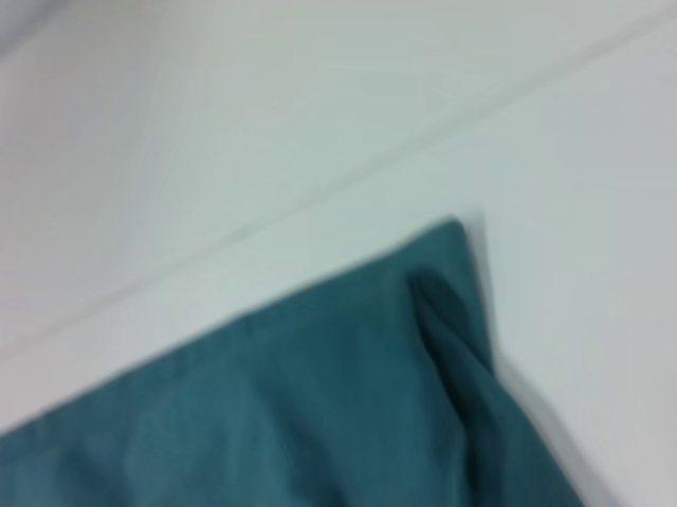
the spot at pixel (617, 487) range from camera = 233 millimetres
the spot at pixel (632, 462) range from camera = 235 millimetres
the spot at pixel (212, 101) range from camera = 539 millimetres
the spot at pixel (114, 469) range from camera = 397 millimetres
